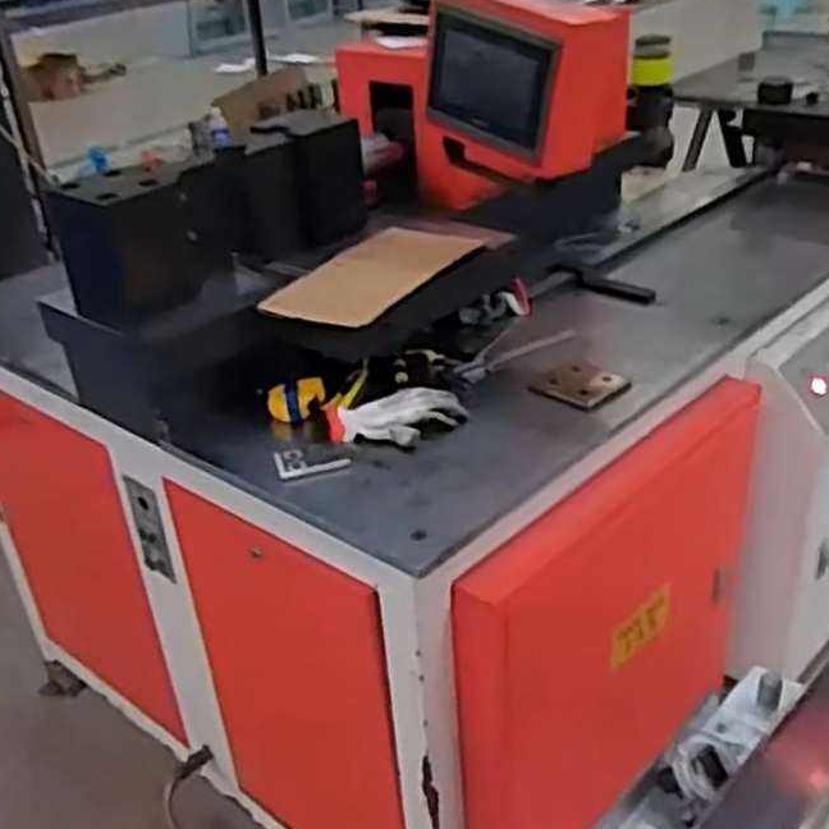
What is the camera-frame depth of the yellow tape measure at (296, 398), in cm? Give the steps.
Edges: (266, 401), (326, 401)
Physical span across the view ≈ 8.0 cm
Span in the image = 326 − 266 = 60 px
Focal length ≈ 1000 px
Distance from the camera = focal length × physical span / span in the image = 1000 × 8.0 / 60 = 133.3 cm
